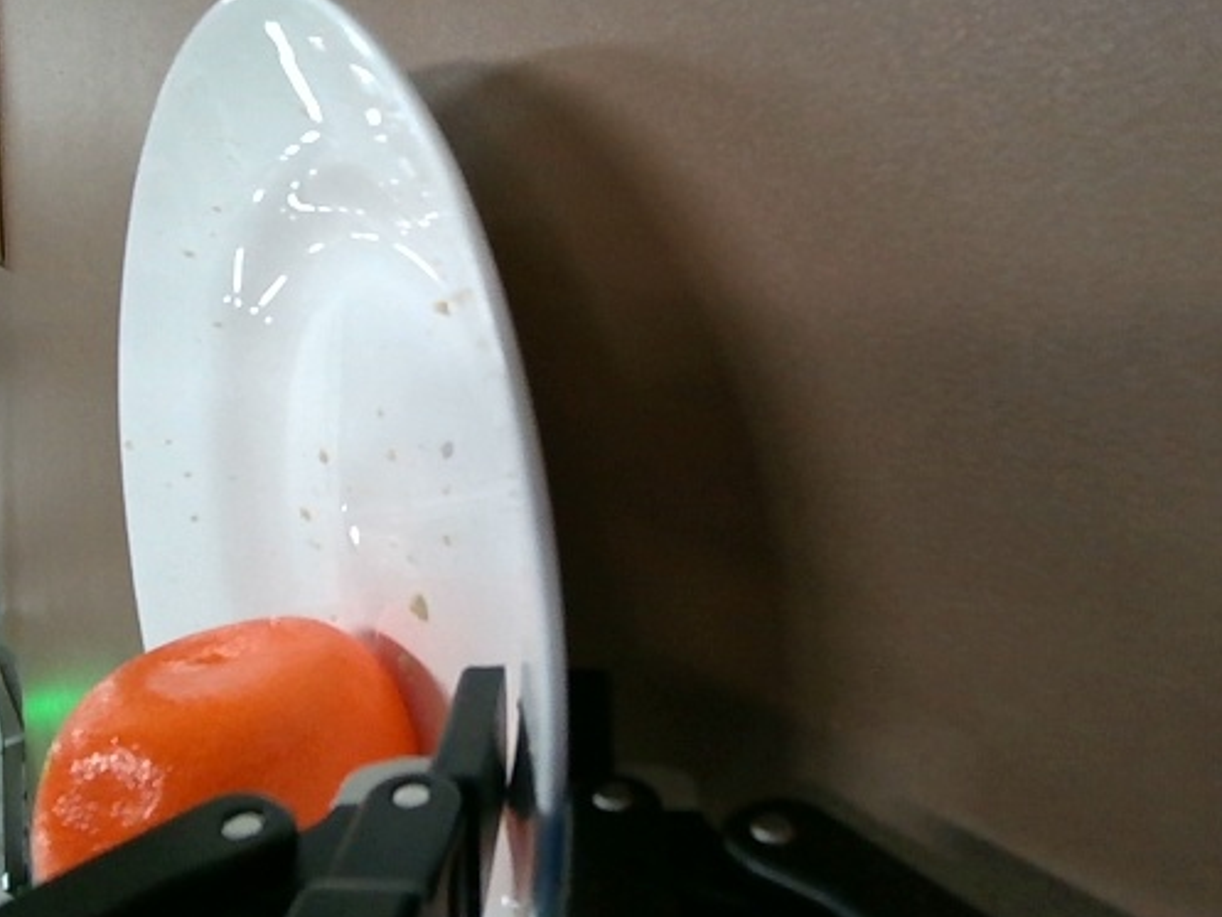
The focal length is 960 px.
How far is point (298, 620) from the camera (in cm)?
20.6
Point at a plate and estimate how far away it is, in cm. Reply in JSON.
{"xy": [303, 406], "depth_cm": 24.4}
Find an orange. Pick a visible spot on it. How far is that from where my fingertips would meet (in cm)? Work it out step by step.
Where the fingertips would meet: at (538, 728), depth ≈ 16.4 cm
Orange: at (215, 736), depth ≈ 17.0 cm
Forward = object depth − fingertip depth = 17.0 − 16.4 = 0.6 cm
Right of the fingertips ≈ -5.9 cm
Down from the fingertips ≈ 0.4 cm
Total distance = √(forward² + right² + down²) = √(0.6² + (-5.9)² + 0.4²) = 5.9 cm
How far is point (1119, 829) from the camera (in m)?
0.104
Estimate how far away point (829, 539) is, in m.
0.132
